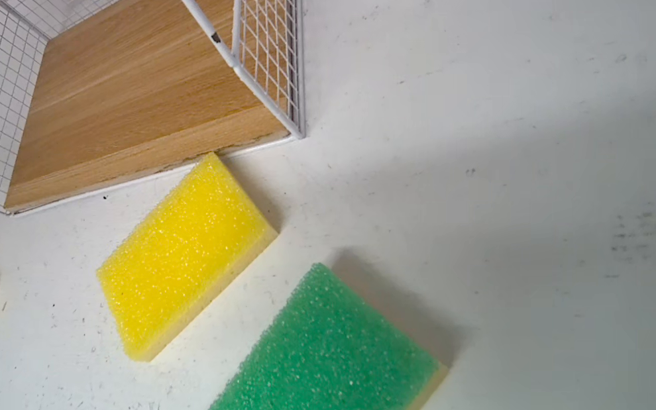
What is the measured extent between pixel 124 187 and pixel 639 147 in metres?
0.30

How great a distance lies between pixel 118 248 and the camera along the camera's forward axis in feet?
0.92

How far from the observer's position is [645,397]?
0.643ft

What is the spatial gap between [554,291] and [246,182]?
0.543ft

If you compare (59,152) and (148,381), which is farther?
(59,152)

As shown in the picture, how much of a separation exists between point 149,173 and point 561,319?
251mm

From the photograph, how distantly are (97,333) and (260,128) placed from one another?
178mm

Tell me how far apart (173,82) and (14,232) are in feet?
0.69

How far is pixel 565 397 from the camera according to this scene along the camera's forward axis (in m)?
0.20

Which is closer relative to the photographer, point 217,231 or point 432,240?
point 432,240

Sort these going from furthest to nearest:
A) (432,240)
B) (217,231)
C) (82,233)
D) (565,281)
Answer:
(82,233), (217,231), (432,240), (565,281)

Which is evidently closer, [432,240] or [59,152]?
[432,240]

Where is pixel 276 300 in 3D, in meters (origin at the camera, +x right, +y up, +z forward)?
(-0.031, -0.050, 0.254)

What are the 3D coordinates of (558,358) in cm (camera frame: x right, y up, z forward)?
(8.5, -5.6, 20.7)

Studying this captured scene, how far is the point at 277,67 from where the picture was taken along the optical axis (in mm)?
286

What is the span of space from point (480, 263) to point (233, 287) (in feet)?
0.43

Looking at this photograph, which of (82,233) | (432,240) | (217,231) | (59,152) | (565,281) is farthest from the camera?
(59,152)

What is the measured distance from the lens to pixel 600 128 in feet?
0.76

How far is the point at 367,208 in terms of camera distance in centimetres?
25.3

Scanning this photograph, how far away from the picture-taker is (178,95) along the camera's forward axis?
316mm

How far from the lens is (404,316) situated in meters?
0.23

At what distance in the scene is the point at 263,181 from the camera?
0.926 ft

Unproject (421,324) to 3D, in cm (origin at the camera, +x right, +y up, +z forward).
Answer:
(3.9, -5.1, 22.6)
